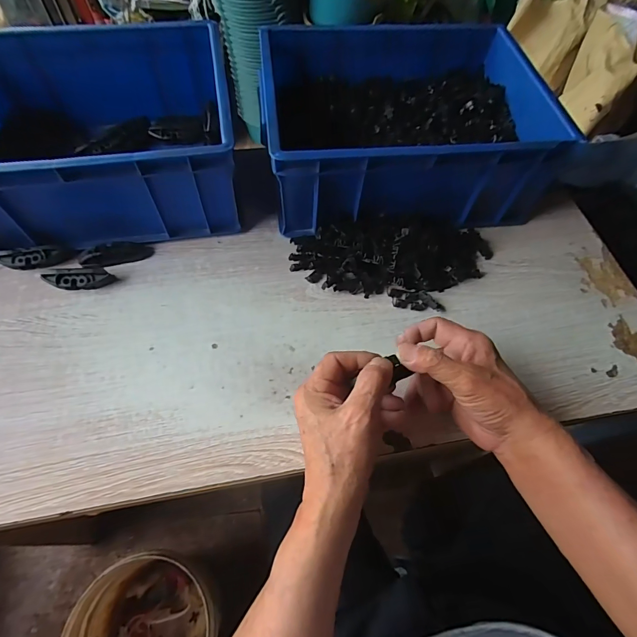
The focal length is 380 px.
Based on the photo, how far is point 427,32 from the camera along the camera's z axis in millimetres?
520

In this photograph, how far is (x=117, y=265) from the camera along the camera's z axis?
45.1 cm

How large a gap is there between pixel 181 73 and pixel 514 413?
59.1 centimetres

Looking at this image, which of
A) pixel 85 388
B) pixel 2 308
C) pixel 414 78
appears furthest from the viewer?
pixel 414 78

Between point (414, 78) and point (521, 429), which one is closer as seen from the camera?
point (521, 429)

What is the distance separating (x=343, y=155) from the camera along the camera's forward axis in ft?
1.252

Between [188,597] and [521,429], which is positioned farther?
[188,597]

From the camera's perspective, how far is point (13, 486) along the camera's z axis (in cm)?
33.0

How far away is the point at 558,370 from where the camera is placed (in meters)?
0.412

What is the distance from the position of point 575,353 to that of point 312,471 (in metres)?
0.328

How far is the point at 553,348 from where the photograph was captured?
0.427 m

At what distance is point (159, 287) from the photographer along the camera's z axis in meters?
0.439

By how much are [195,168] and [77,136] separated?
0.947ft

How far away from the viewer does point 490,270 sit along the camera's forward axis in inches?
18.60

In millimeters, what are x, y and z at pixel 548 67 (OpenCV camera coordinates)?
(771, -841, 1273)

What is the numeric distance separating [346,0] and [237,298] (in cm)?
127.7

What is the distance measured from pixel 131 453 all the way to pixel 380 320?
285 millimetres

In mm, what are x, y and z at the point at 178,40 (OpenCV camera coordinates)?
(-185, -367, 502)

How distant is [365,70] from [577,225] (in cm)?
36.5

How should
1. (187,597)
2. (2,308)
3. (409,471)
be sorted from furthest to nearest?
1. (409,471)
2. (187,597)
3. (2,308)

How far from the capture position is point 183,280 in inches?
17.53

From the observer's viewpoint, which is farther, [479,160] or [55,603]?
[55,603]

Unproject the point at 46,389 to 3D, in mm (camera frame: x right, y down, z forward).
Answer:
(-270, 71, 377)
